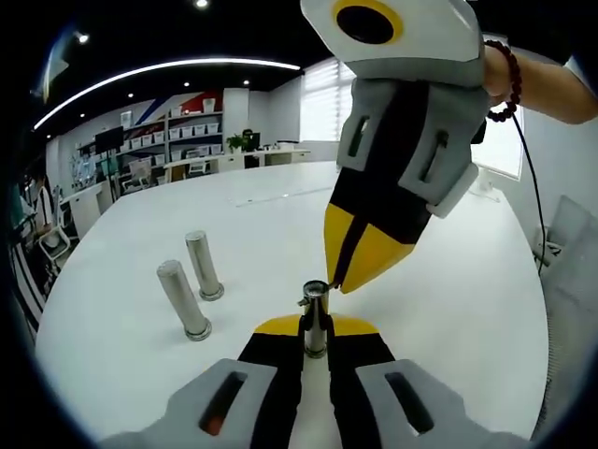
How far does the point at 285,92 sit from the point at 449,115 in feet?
18.026

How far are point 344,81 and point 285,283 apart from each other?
148.77 inches

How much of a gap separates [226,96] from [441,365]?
5.906 metres

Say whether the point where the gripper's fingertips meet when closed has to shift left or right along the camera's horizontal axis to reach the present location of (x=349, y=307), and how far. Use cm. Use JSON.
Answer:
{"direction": "right", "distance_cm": 3.2}

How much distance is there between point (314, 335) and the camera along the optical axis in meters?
0.112

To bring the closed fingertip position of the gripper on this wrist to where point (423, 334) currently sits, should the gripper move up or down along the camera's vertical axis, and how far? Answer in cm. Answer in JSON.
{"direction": "down", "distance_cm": 3.2}

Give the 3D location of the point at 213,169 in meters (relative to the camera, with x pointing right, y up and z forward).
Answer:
(-1.682, 0.996, 2.999)

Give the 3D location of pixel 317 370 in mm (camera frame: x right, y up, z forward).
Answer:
(4, -97, 108)

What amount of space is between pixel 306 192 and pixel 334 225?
431 millimetres

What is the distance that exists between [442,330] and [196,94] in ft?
19.662

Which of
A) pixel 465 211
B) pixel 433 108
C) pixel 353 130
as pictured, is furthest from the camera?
pixel 465 211

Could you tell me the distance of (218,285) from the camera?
0.172 m

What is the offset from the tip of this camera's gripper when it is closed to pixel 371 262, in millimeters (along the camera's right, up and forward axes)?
(26, 41, -23)

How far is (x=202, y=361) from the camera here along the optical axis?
0.103 metres

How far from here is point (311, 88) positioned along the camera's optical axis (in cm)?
351.3

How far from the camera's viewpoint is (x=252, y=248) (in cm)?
25.7

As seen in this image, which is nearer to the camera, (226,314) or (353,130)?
(353,130)

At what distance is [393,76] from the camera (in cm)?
7.5

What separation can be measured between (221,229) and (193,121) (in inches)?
207.70

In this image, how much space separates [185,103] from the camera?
11.901ft

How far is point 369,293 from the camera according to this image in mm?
181

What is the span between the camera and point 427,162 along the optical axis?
0.073m

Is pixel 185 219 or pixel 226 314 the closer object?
pixel 226 314

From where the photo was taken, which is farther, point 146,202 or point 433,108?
point 146,202

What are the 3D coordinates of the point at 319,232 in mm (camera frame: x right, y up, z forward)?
(13, -8, 305)

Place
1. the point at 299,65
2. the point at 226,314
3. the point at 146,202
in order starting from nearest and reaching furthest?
the point at 226,314 → the point at 146,202 → the point at 299,65

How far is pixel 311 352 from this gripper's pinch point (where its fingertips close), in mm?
28
